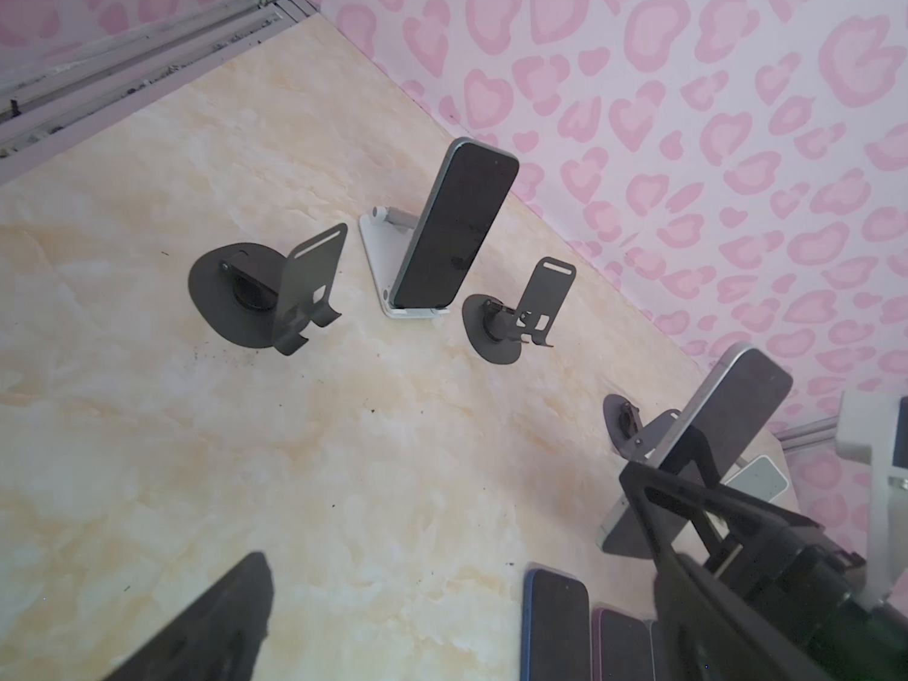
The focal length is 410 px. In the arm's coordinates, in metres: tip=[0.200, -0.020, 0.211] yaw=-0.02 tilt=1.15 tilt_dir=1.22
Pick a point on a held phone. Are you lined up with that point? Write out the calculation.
Held phone: pixel (721, 428)
Where the gripper would land if lowered vertically: (246, 610)
Offset right in the picture ≈ 0.196 m
Offset up in the picture ≈ 0.082 m
Picture right, in the arm's axes = (cos(yaw), sin(yaw)) = (cos(-0.02), sin(-0.02)) = (1.000, -0.020)
Picture up, in the arm's axes = (-sin(yaw), cos(yaw)) = (0.020, 1.000)
Move = offset right × picture right + offset up × picture up = 0.196 × (1.000, -0.020) + 0.082 × (0.020, 1.000) = (0.198, 0.078) m
Goal = tip + move = (0.200, -0.020) + (0.198, 0.078) = (0.398, 0.058) m
Distance to move = √(0.198² + 0.078²) = 0.213 m
Lined up (within 0.02 m)? 0.213 ≥ 0.02, so no
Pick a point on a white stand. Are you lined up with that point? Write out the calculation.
White stand: pixel (376, 246)
Where the gripper would land if lowered vertically: (246, 610)
Offset right in the picture ≈ 0.039 m
Offset up in the picture ≈ 0.284 m
Picture right, in the arm's axes = (cos(yaw), sin(yaw)) = (cos(-0.02), sin(-0.02)) = (1.000, -0.020)
Picture up, in the arm's axes = (-sin(yaw), cos(yaw)) = (0.020, 1.000)
Move = offset right × picture right + offset up × picture up = 0.039 × (1.000, -0.020) + 0.284 × (0.020, 1.000) = (0.045, 0.283) m
Goal = tip + move = (0.200, -0.020) + (0.045, 0.283) = (0.245, 0.263) m
Distance to move = √(0.045² + 0.283²) = 0.287 m
Lined up (within 0.02 m)? 0.287 ≥ 0.02, so no
